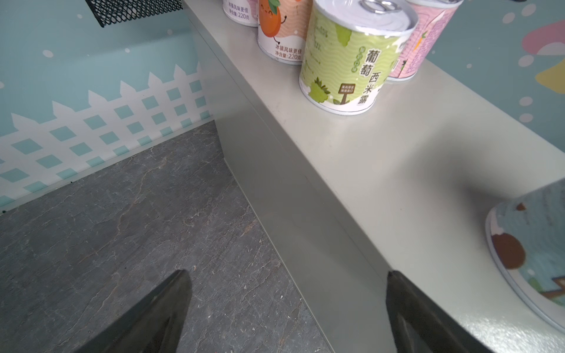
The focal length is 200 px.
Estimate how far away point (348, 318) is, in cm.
21.5
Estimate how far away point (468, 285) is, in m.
0.111
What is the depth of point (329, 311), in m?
0.275
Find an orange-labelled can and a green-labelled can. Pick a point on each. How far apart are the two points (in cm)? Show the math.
Orange-labelled can: pixel (281, 33), depth ≈ 17.9 cm
Green-labelled can: pixel (345, 61), depth ≈ 13.8 cm
Gap across the image ≈ 6.4 cm
Depth gap = 17.9 - 13.8 = 4.1 cm
Total distance = √(gap across the image² + depth gap²) = √(6.4² + 4.1²) = 7.6 cm
